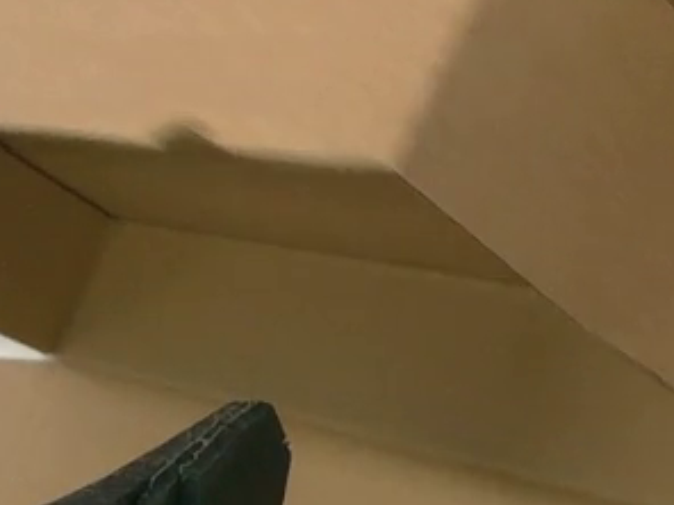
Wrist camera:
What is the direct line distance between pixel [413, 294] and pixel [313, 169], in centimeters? 6.5 cm.
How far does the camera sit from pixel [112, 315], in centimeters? 40.3 cm.
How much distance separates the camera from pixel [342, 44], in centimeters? 13.5 cm.
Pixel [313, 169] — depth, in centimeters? 30.0 cm.
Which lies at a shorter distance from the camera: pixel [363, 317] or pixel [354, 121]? Pixel [354, 121].
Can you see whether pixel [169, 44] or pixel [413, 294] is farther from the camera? Pixel [413, 294].
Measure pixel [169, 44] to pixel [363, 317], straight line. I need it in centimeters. 20.5 cm.
